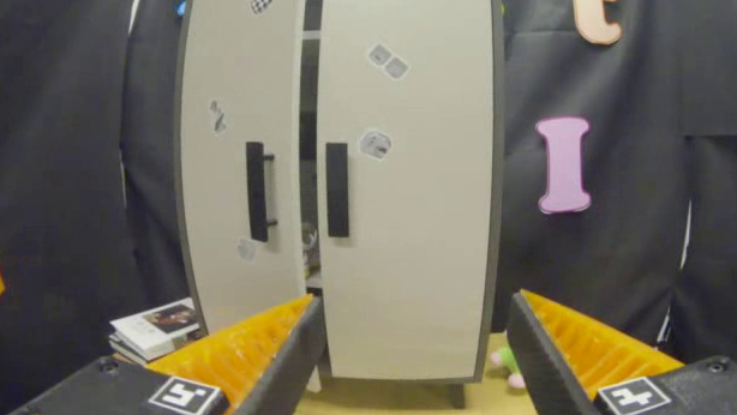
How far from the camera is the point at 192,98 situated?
55.9 centimetres

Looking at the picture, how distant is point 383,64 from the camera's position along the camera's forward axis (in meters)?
0.492

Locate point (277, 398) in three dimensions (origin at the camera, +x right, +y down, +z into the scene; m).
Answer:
(-0.028, 0.066, 0.102)

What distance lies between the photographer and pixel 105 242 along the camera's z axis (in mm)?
1036

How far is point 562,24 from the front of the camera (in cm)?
94.1

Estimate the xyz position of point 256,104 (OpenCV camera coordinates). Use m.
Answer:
(-0.158, -0.156, 0.505)

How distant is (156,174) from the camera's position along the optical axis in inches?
44.79

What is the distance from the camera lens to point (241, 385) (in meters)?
0.096

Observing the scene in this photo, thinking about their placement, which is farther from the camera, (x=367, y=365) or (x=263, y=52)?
(x=367, y=365)

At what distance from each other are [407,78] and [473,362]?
0.546 meters

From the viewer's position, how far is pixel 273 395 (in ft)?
0.323

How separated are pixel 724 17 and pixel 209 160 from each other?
54.35 inches

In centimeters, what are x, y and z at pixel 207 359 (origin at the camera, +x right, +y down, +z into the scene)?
(-5.0, 5.4, 10.4)

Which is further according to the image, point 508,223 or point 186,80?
point 508,223

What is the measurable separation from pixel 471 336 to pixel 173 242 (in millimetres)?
1003

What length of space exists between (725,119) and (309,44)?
3.757 feet

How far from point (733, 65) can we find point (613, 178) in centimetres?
56.3

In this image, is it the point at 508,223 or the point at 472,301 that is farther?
the point at 508,223

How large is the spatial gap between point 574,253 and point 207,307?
3.323ft

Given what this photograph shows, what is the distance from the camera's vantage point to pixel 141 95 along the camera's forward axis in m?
1.087

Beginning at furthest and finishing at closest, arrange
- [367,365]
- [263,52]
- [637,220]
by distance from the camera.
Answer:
[637,220] → [367,365] → [263,52]

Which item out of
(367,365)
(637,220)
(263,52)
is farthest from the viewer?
(637,220)

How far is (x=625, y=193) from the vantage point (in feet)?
3.302
